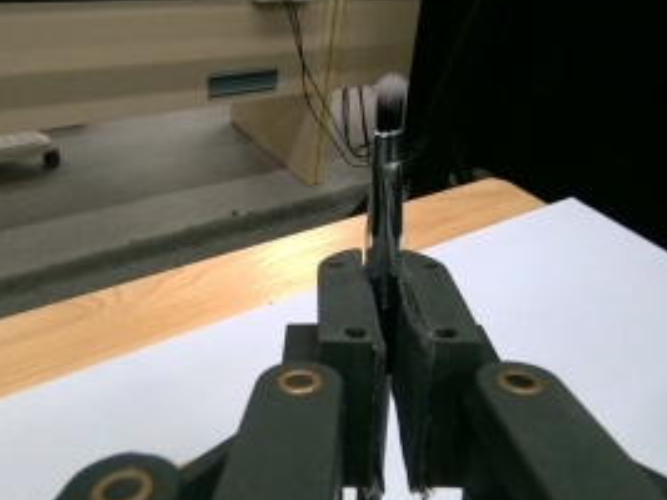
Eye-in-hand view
Prompt: How far is it from the makeup brush near (385, 178) over to the spot at pixel (445, 361)? I need it in centimeters.
Response: Just about 3.3 cm.

Prompt: How far is the spot at pixel (201, 398) from the spot at pixel (263, 288)? I need it in centimeters.
Response: They're about 13.9 cm apart.

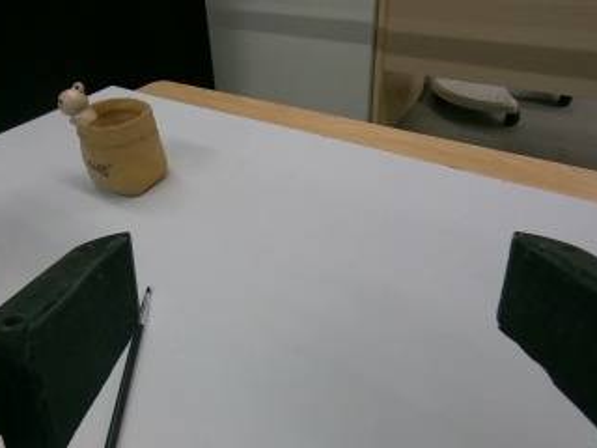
Prompt: How far is it from the tan cup near (120, 144) over to the thin black brush near (127, 368)? I need it in centimeters.
Response: Just about 21.3 cm.

Prompt: How far is the spot at pixel (21, 49) from the spot at pixel (422, 413)? I need it in centimeters.
Response: They're about 120.4 cm apart.

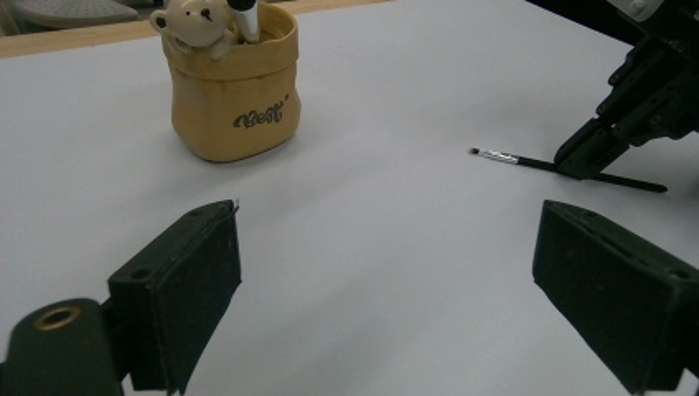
Prompt: How far is it from the spot at pixel (231, 319) over to the brush near (528, 162)? I need it in centimeters.
Response: Just about 23.4 cm.

Prompt: How far is the small white bear near (193, 23) from the spot at pixel (295, 106)? I need it in centimeters.
Response: They're about 8.8 cm apart.

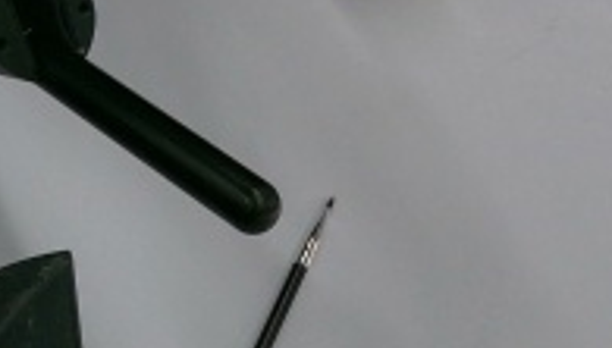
Prompt: How far is it from the thick handle near (167, 142) over to the spot at pixel (76, 108)? I need it in centimeters.
Response: Just about 2.7 cm.

Prompt: How far is the spot at pixel (340, 277) from the spot at pixel (36, 199)? I need it in centimeters.
Response: They're about 11.8 cm apart.

